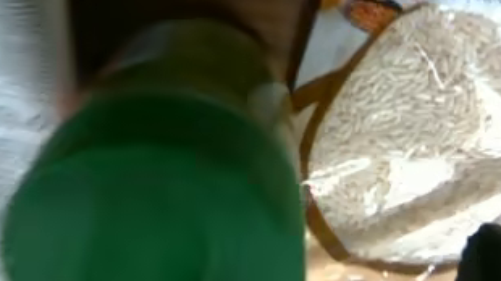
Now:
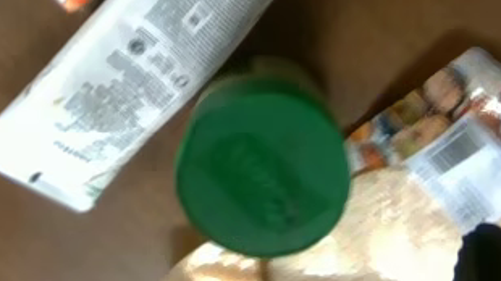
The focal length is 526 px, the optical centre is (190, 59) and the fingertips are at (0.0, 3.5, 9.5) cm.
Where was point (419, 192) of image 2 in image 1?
[471, 20]
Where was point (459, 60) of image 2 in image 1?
out of view
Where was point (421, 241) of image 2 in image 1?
out of view
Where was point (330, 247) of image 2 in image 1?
[395, 162]
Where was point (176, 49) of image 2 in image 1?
out of view
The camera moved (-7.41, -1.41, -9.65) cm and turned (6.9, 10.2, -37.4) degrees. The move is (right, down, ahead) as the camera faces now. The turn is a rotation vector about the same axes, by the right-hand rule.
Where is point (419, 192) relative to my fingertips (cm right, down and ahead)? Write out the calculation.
Match in image 1: (471, 20)
Lens distortion: small
With the camera's turn undone = (471, 20) rotated by (-6.9, -10.2, 37.4) degrees = (319, 220)
Parallax in x = 319 - 419 = -100 px
Pixels from centre = 319 - 190 = 129 px
Depth = (focal length * move right - pixels from centre * move ahead) / parallax = (526 * (-7.41) - 129 * (-9.65)) / (-100) = (-3897.66 - (-1244.85)) / (-100) = -2652.81 / (-100) = 26.5 cm
Right of the camera = (x - centre x) * depth / focal length = (419 - 190) * 26.5 / 526 = 11.5 cm
Down from the camera = (y - centre y) * depth / focal length = (192 - 59) * 26.5 / 526 = 6.7 cm
Offset = (right, down, depth) - fingertips = (11.5, 6.7, 26.5) - (0.0, 3.5, 9.5) = (11.5, 3.2, 17.0) cm
Between the fingers? no
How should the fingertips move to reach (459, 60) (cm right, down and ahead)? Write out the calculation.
Match in image 1: out of view, so can't triangulate
Depth by eye ~ 25.0 cm
Right of the camera = (x - centre x) * depth / focal length = (459 - 190) * 25.0 / 526 = 12.8 cm
Down from the camera = (y - centre y) * depth / focal length = (60 - 59) * 25.0 / 526 = 0.0 cm
Offset = (right, down, depth) - fingertips = (12.8, 0.0, 25.0) - (0.0, 3.5, 9.5) = (12.8, -3.5, 15.5) cm
Between the fingers? no
